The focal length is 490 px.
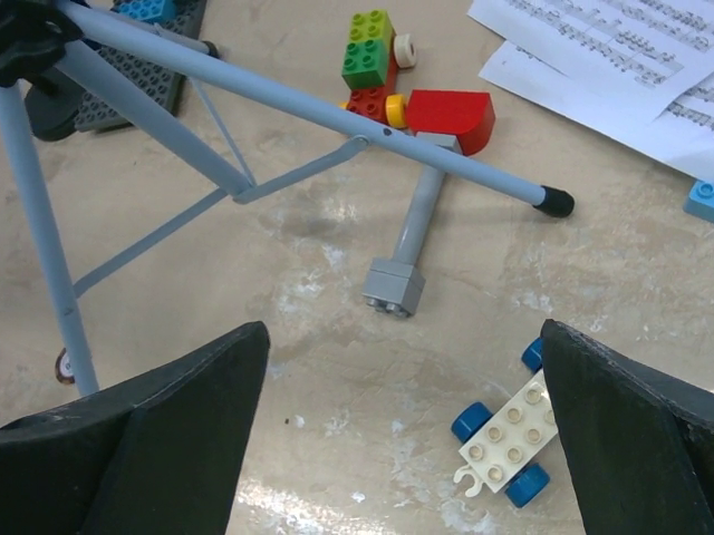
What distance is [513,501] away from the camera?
26.9 cm

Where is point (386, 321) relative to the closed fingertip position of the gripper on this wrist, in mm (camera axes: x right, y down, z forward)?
(10, 12, 214)

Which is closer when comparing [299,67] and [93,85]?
[93,85]

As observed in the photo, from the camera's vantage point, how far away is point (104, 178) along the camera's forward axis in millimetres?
553

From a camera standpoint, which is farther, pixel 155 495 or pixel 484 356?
pixel 484 356

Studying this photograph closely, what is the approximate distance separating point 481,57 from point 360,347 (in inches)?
10.44

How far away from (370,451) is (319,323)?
0.105 m

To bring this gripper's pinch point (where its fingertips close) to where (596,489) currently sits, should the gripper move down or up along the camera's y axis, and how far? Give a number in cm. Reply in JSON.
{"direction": "down", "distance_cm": 2.0}

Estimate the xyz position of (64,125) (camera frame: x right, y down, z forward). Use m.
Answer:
(-0.339, -0.165, 0.597)

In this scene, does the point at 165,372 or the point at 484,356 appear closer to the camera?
the point at 165,372

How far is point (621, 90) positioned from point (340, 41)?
0.275 m

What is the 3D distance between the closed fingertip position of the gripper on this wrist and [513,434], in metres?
0.164

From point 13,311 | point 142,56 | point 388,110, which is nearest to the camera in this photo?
point 142,56

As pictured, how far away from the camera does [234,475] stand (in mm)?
126

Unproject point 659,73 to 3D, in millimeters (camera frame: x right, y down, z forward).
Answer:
(207, -133, 311)

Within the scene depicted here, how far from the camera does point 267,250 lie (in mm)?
429

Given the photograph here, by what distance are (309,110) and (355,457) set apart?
0.229 meters

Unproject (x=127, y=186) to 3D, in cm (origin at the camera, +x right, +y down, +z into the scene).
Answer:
(-23.9, -8.5, 53.2)

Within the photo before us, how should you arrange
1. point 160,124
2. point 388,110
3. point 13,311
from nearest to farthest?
point 160,124 → point 388,110 → point 13,311

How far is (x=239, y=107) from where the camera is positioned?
0.506m

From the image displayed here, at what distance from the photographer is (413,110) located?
0.377 metres

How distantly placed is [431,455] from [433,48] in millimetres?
343

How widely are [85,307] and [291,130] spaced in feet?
0.867

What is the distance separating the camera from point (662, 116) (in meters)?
0.301

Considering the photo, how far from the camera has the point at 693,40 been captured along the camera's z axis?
0.313 meters

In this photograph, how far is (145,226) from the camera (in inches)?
19.74

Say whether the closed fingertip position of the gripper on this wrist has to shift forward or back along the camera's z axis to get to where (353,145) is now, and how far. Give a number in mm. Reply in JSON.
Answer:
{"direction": "forward", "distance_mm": 136}
